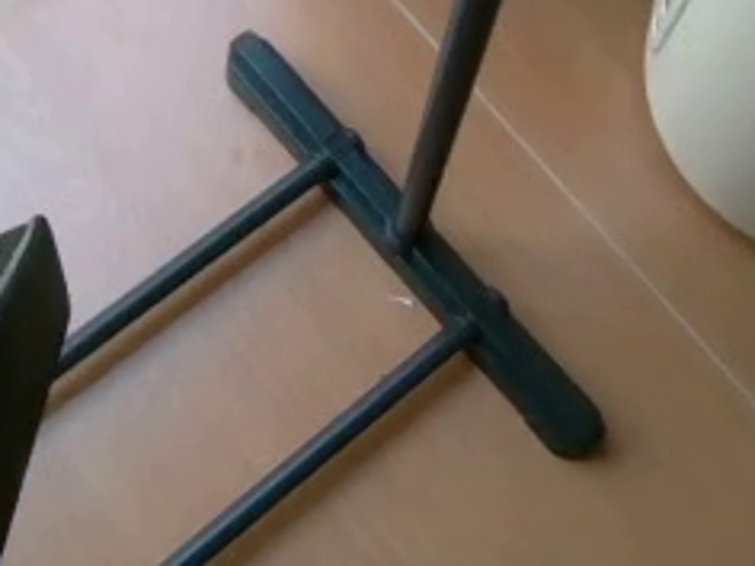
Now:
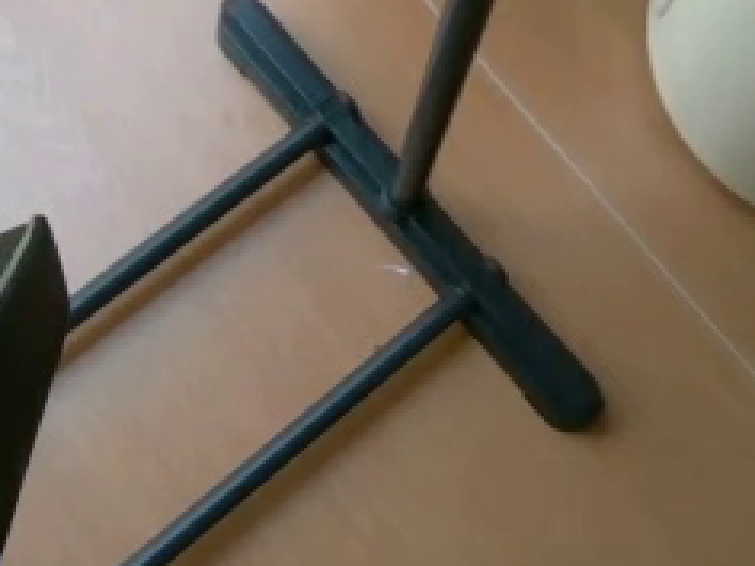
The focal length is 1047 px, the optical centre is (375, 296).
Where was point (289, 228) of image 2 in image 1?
[297, 260]
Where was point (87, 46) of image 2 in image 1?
[101, 85]
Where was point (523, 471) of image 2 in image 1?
[526, 498]
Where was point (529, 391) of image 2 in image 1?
[532, 419]
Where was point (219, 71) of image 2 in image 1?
[228, 109]
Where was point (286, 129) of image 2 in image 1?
[293, 164]
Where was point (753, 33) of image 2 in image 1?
[744, 68]
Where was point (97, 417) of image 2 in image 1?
[107, 444]
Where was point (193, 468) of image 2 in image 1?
[201, 494]
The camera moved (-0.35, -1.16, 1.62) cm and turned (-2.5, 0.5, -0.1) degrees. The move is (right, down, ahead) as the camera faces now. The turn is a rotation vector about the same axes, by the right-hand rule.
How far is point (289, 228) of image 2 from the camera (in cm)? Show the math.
Match in image 1: (297, 260)
Lens distortion: small
Without the rotation = (297, 260) rotated by (2.5, -0.5, 0.1) degrees = (288, 214)
Parallax in y = 214 - 228 = -14 px
Pixels from centre = 214 - 296 = -82 px
Depth = (focal length · move down - pixels from centre · move ahead) / parallax = (1047 · (-1.16) - (-82) · 1.62) / (-14) = (-1214.52 - (-132.84)) / (-14) = -1081.68 / (-14) = 77.3 cm
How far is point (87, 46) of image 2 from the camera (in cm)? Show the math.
Match in image 1: (101, 85)
Lens distortion: small
Without the rotation = (101, 85) rotated by (2.5, -0.5, 0.1) degrees = (89, 36)
Parallax in y = 36 - 46 = -10 px
Pixels from centre = 36 - 296 = -260 px
Depth = (focal length · move down - pixels from centre · move ahead) / parallax = (1047 · (-1.16) - (-260) · 1.62) / (-10) = (-1214.52 - (-421.2)) / (-10) = -793.32 / (-10) = 79.3 cm
